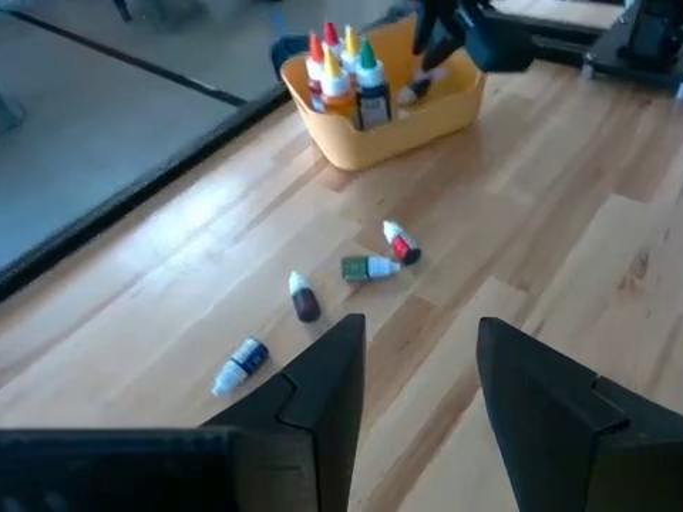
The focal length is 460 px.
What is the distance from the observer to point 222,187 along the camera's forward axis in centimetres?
52.7

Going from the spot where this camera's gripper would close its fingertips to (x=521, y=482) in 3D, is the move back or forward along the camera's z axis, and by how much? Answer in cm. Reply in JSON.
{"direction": "back", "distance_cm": 2.9}

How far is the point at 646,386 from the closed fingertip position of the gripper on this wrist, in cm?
26.5

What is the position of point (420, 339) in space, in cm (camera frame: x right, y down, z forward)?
(6.1, 6.4, 34.8)

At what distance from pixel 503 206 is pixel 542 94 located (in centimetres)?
20.4

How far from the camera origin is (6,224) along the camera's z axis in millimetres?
2092

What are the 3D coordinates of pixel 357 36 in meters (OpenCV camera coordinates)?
(0.017, -0.217, 0.455)

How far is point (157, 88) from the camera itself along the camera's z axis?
272.1 cm

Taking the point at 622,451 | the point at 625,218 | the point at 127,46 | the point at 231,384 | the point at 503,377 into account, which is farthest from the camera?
the point at 127,46

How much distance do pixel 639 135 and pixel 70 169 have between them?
8.022 ft

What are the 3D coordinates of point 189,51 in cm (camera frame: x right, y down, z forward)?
(-94.0, -128.0, 298.8)

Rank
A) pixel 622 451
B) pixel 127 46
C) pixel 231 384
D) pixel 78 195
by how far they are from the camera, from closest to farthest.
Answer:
pixel 622 451, pixel 231 384, pixel 78 195, pixel 127 46

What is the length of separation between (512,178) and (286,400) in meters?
0.431

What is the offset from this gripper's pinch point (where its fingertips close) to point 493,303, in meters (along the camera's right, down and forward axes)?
(0.099, 0.018, 0.247)

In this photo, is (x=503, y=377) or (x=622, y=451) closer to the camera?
(x=622, y=451)

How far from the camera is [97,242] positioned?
1.644 ft

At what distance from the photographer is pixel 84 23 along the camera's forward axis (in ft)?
11.949

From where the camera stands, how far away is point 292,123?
0.588 metres

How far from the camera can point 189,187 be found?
0.538 m

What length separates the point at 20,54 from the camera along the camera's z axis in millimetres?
3395

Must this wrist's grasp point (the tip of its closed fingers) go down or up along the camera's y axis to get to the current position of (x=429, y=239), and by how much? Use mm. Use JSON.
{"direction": "up", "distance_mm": 35}

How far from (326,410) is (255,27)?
3.430 metres

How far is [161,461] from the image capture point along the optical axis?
3.6 centimetres

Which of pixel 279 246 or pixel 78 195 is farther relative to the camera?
pixel 78 195

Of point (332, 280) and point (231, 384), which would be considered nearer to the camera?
point (231, 384)

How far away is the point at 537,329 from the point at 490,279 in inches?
2.28

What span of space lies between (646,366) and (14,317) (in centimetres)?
53.0
